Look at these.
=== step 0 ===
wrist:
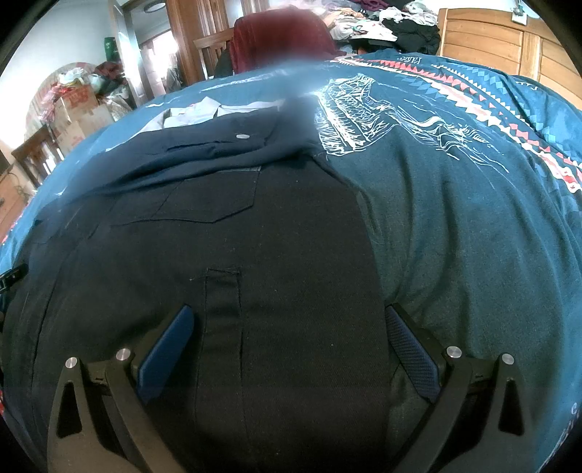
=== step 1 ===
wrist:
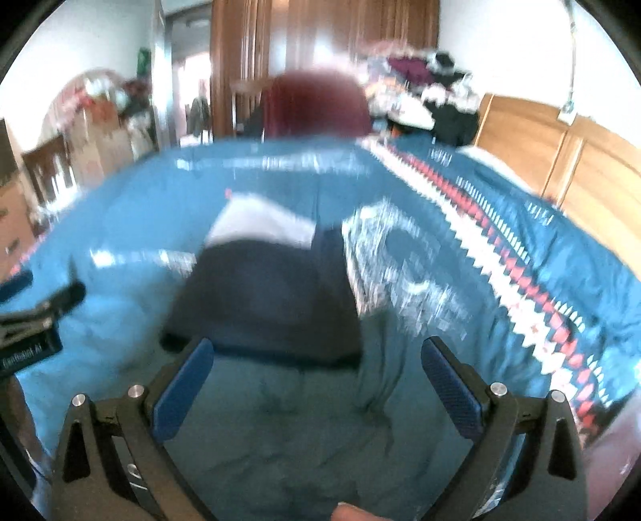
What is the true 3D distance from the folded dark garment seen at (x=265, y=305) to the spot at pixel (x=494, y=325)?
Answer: Straight line: 330 mm.
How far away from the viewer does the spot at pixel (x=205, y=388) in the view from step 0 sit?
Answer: The spot at pixel (x=205, y=388) in the view from step 0 sits about 75 mm away.
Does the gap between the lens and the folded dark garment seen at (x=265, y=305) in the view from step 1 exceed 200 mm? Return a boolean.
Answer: true
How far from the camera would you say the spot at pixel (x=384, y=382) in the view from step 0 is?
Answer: That's 71 mm.
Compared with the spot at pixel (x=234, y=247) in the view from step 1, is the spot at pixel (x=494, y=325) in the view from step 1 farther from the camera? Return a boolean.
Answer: false
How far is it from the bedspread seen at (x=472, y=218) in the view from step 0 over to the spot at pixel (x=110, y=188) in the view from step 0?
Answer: It comes to 341 mm.
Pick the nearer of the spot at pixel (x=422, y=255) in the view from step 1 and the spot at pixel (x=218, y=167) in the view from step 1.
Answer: That would be the spot at pixel (x=422, y=255) in the view from step 1.
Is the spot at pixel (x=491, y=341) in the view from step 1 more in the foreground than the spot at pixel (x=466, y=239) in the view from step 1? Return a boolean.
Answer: true
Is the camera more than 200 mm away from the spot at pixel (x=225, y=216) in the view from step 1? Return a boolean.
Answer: true
